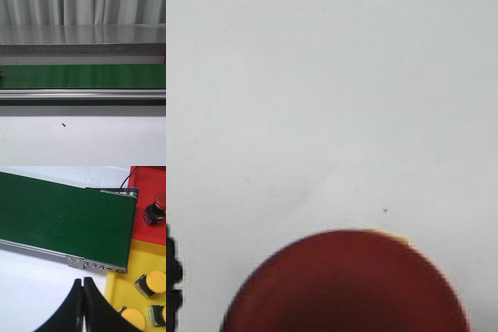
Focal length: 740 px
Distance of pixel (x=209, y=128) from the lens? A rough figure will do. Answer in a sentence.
The depth is 8 inches.
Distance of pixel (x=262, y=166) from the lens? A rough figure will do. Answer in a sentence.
The depth is 8 inches.
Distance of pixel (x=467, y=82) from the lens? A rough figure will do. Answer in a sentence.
The depth is 8 inches.
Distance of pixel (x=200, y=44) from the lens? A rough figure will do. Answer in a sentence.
The depth is 8 inches.
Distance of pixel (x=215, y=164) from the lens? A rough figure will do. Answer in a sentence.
The depth is 8 inches.
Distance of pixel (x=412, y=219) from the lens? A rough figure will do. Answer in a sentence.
The depth is 8 inches.
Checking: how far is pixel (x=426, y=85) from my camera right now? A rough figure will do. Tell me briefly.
8 inches or so.
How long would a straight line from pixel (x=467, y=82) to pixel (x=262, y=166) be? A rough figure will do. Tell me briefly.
Roughly 2 inches.
